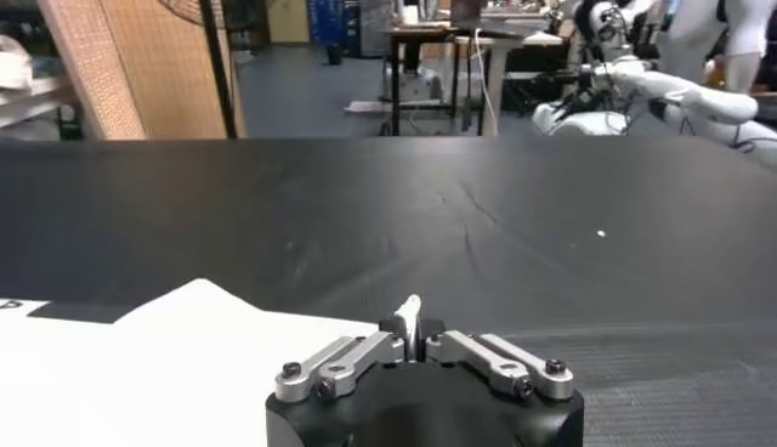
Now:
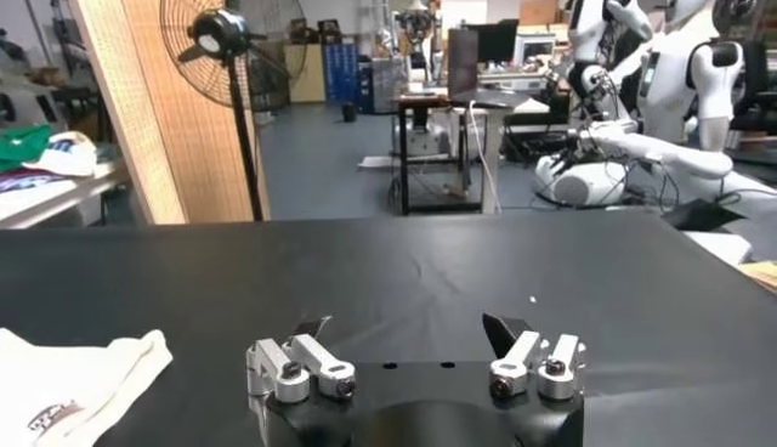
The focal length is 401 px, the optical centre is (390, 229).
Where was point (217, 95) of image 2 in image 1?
[185, 9]
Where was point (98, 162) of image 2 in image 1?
[36, 76]
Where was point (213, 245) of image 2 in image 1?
[170, 164]
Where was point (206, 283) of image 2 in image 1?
[159, 208]
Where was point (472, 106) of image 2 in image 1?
[478, 34]
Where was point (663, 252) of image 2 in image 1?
[746, 180]
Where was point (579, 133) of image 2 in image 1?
[594, 69]
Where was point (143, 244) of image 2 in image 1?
[79, 162]
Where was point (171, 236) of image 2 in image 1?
[118, 153]
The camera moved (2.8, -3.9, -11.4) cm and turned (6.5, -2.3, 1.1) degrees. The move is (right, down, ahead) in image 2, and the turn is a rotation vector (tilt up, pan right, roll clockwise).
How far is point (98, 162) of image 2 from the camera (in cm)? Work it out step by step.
Match in image 1: (36, 76)
Lens distortion: small
With the camera's turn undone = (36, 76) rotated by (-6.5, 2.3, -1.1) degrees = (73, 136)
Parallax in y = 136 - 162 = -26 px
Pixels from centre = 136 - 229 = -93 px
Depth = (focal length · move down - pixels from centre · move ahead) / parallax = (401 · (-3.9) - (-93) · (-11.4)) / (-26) = (-1563.9 - 1060.2) / (-26) = -2624.1 / (-26) = 100.9 cm
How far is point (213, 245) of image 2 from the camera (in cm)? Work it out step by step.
Match in image 1: (170, 164)
Lens distortion: small
With the camera's turn undone = (170, 164) rotated by (-6.5, 2.3, -1.1) degrees = (192, 215)
Parallax in y = 215 - 245 = -30 px
Pixels from centre = 215 - 229 = -14 px
Depth = (focal length · move down - pixels from centre · move ahead) / parallax = (401 · (-3.9) - (-14) · (-11.4)) / (-30) = (-1563.9 - 159.6) / (-30) = -1723.5 / (-30) = 57.5 cm
